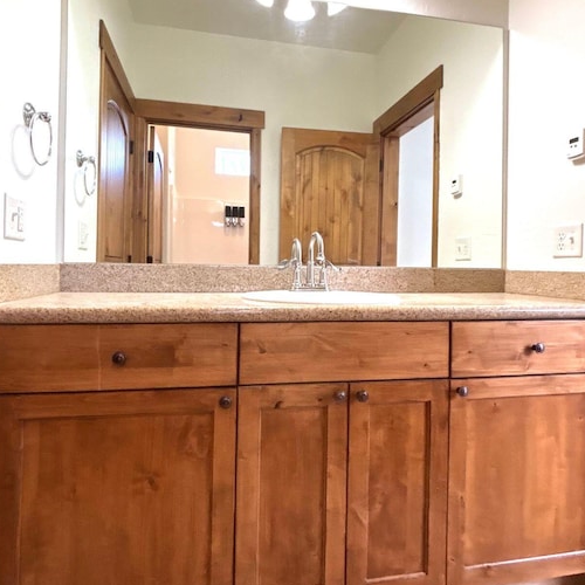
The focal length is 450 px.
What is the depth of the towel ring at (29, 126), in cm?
126.5
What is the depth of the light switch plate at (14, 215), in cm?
118.4
